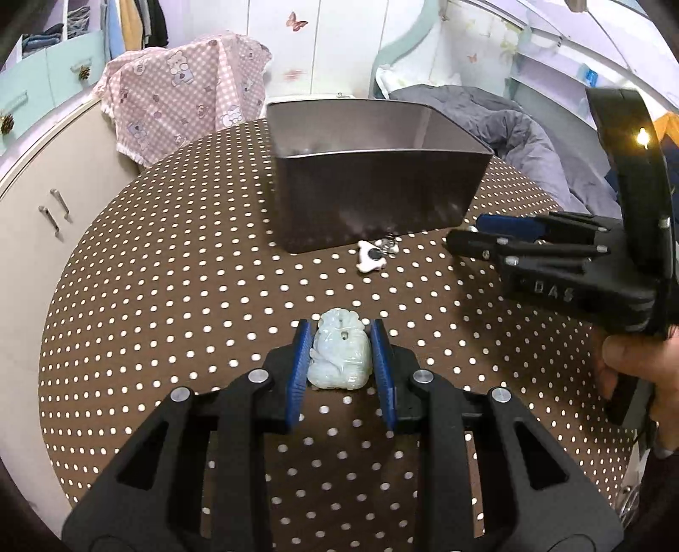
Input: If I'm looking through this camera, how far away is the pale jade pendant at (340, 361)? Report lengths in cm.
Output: about 11.0 centimeters
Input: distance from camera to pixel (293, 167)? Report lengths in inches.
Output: about 4.5 inches
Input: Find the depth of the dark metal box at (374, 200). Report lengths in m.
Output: about 0.146 meters
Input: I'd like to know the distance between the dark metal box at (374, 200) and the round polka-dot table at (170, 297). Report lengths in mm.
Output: about 133 millimeters
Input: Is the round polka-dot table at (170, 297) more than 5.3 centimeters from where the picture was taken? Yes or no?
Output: yes
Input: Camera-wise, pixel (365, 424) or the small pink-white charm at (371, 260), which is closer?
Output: pixel (365, 424)
